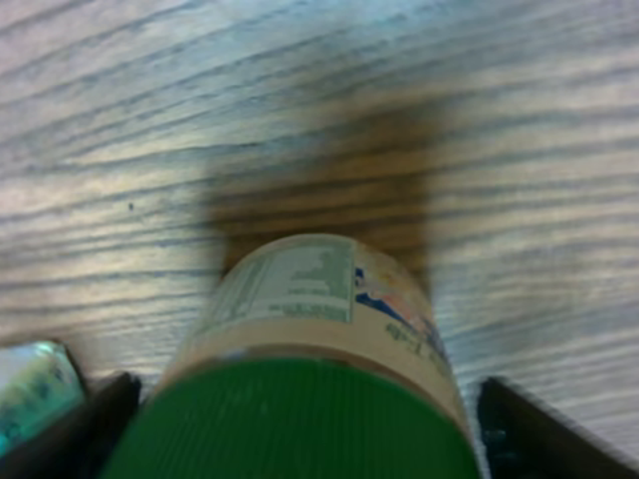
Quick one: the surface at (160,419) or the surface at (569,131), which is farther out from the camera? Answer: The surface at (569,131).
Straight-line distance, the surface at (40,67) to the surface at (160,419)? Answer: 10.2 cm.
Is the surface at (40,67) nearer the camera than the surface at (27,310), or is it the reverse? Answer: The surface at (40,67).
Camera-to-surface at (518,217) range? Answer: 11.9 cm.
